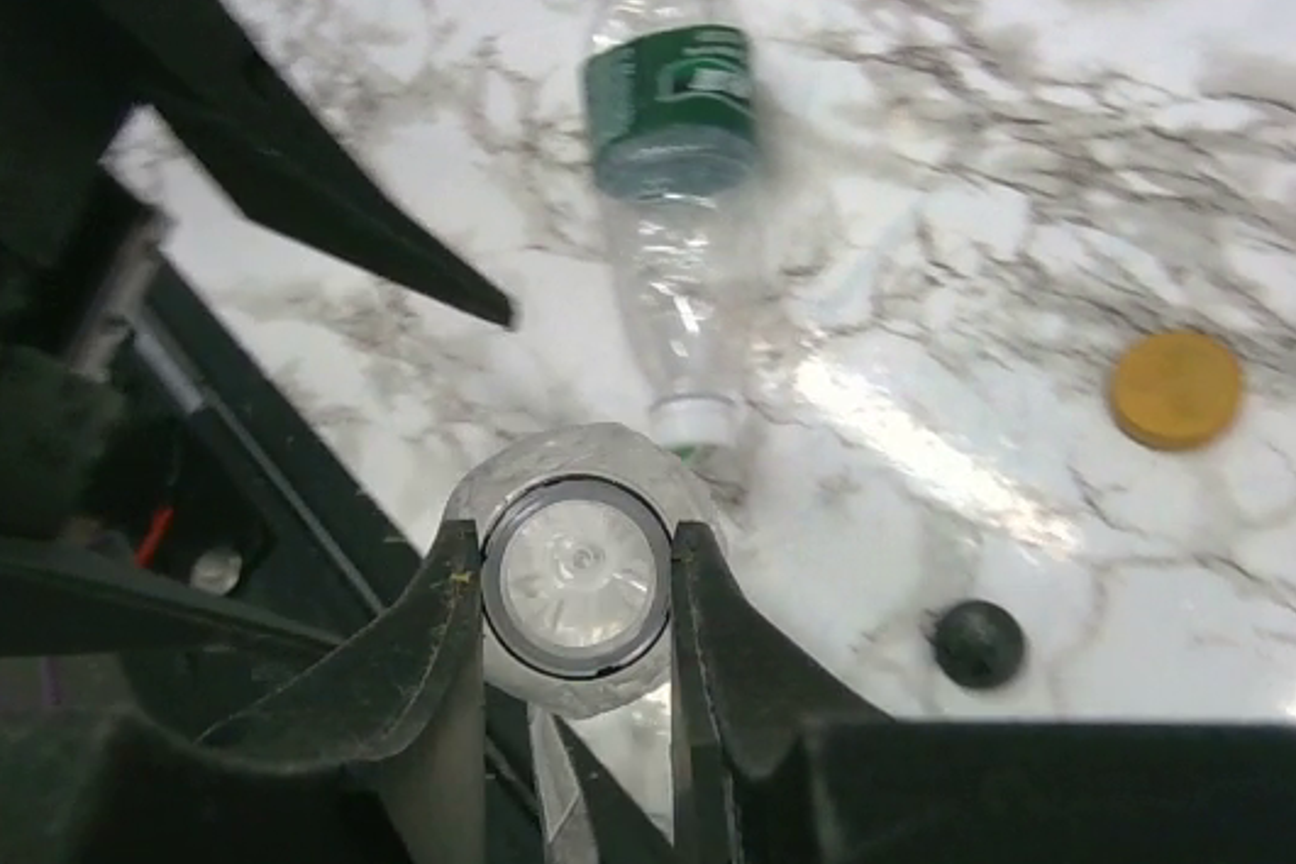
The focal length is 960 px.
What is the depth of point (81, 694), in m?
0.507
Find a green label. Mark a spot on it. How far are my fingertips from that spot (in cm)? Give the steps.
Where the fingertips would meet: at (589, 544), depth: about 14.9 cm
Green label: at (684, 76), depth: about 39.1 cm
Forward = object depth - fingertip depth = 39.1 - 14.9 = 24.2 cm
Right of the fingertips: about 2.9 cm
Down from the fingertips: about -15.9 cm
Straight-line distance = sqrt(forward^2 + right^2 + down^2) = sqrt(24.2^2 + 2.9^2 + (-15.9)^2) = 29.1 cm
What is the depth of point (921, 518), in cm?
34.7
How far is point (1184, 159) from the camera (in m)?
0.344
